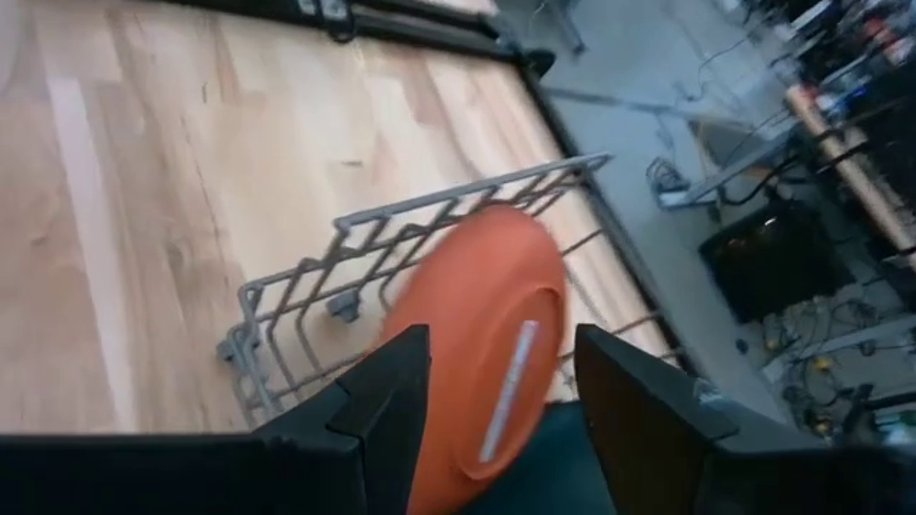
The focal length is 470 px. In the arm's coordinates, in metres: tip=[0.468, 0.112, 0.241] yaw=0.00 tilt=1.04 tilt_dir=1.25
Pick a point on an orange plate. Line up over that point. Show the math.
Orange plate: at (484, 292)
Going straight down, the gripper lands at: (291, 483)
Error right in the image ≈ 0.049 m
Error up in the image ≈ 0.072 m
Image right, in the arm's axes = (cos(yaw), sin(yaw)) = (cos(0.00), sin(0.00)) = (1.000, 0.000)
Image up, in the arm's axes = (-sin(yaw), cos(yaw)) = (0.000, 1.000)
Move = error right × image right + error up × image up = 0.049 × (1.000, 0.000) + 0.072 × (0.000, 1.000) = (0.049, 0.072) m
Goal = tip + move = (0.468, 0.112) + (0.049, 0.072) = (0.517, 0.184) m
Length of the move = √(0.049² + 0.072²) = 0.087 m
Lined up to begin with (within 0.02 m)? 0.087 ≥ 0.02, so no
